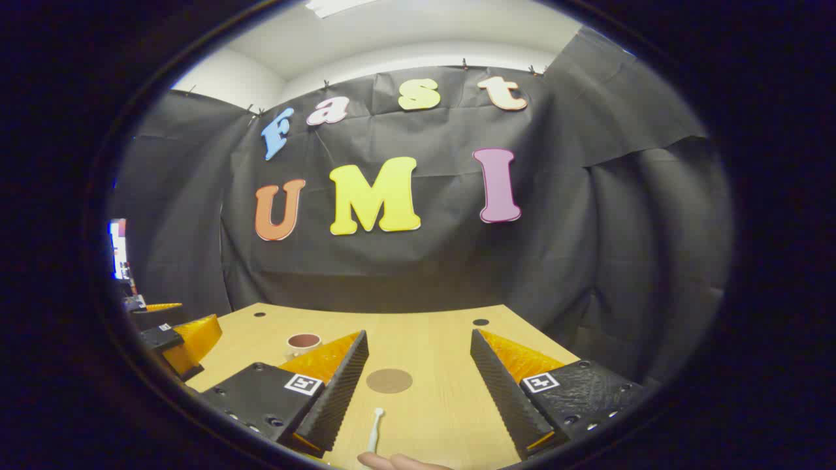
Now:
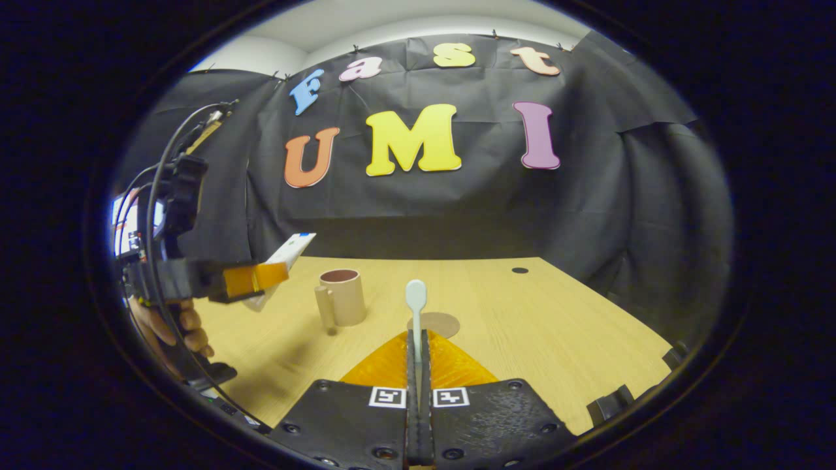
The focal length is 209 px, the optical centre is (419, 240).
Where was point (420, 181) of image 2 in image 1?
[382, 240]
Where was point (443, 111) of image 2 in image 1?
[403, 166]
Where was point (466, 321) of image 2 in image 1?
[418, 376]
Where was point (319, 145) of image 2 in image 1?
[287, 197]
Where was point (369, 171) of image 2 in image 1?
[333, 230]
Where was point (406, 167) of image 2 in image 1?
[367, 227]
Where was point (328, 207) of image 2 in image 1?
[296, 262]
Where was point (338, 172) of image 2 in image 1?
[304, 228]
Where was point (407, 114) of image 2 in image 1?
[368, 168]
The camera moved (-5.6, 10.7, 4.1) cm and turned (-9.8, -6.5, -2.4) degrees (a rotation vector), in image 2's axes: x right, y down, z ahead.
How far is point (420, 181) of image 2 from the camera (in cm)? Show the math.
Match in image 1: (382, 240)
Lens distortion: too large to triangulate
Estimated depth ≈ 73.7 cm
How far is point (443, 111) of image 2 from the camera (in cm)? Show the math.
Match in image 1: (403, 166)
Lens distortion: too large to triangulate
Estimated depth ≈ 67.8 cm
